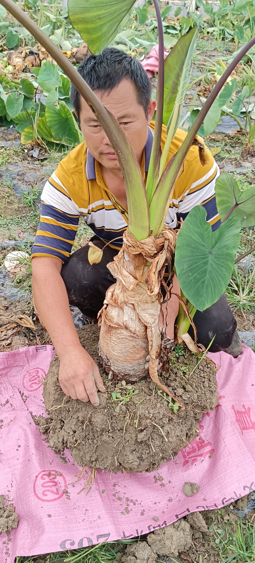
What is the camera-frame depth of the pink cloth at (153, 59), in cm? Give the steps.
Edge pixels: (164, 47), (145, 71)
Real span parallel to the image plane ≈ 22.9 cm
Apparent span = sqrt((164 - 145)^2 + (71 - 47)^2) = 31 px
Focal length ≈ 410 px
Depth = focal length * real span / apparent span = 410 * 22.9 / 31 = 302.9 cm
